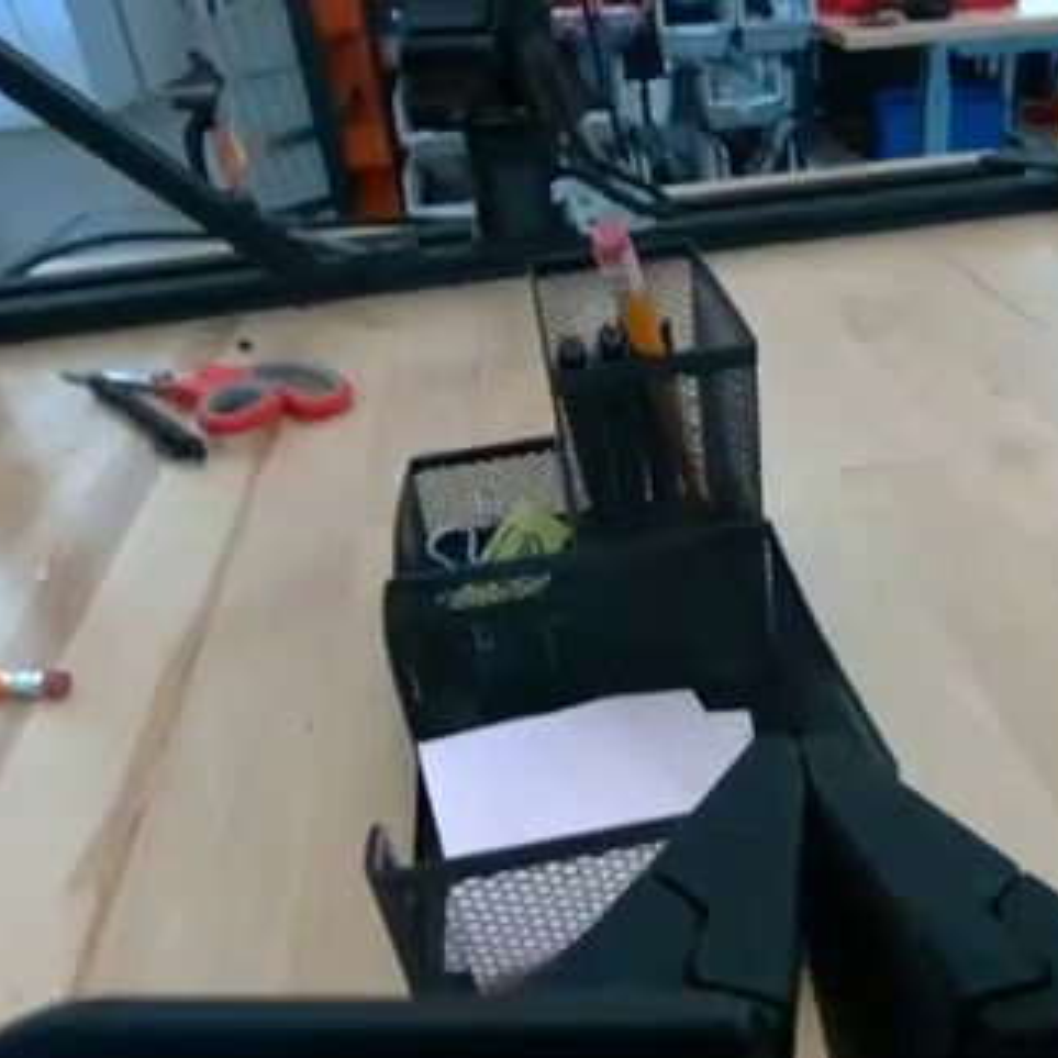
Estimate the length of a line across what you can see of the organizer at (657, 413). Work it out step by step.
Actual size ≈ 5.0 cm
Edges: (555, 402), (758, 373)
Apparent size = √((758 - 555)² + (402 - 373)²) = 205 px
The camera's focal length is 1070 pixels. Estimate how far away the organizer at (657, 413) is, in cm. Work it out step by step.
Depth = focal length · actual size / apparent size = 1070 · 5.0 / 205 = 26.1 cm
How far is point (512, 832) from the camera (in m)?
0.24
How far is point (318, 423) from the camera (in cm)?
48.8
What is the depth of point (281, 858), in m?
0.27
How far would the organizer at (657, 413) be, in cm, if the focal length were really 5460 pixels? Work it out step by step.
Depth = focal length · actual size / apparent size = 5460 · 5.0 / 205 = 133.2 cm
